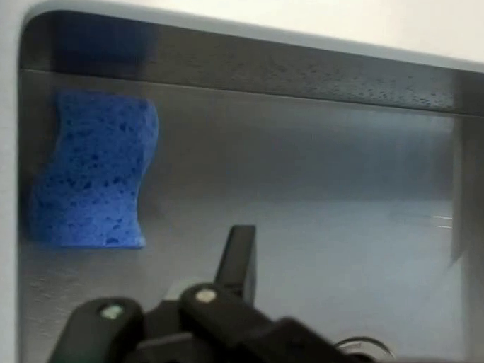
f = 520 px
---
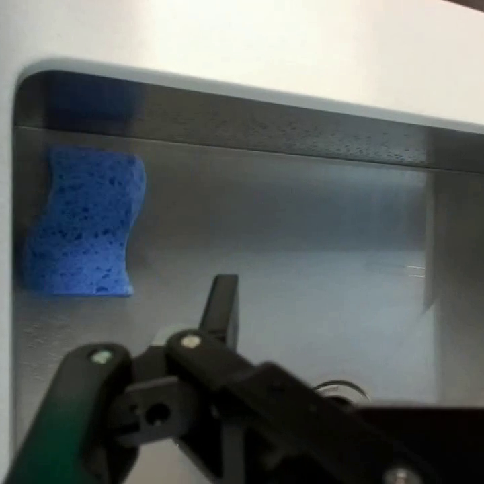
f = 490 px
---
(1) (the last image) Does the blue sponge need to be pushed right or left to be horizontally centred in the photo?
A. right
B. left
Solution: A
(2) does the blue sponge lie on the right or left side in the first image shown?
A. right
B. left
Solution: B
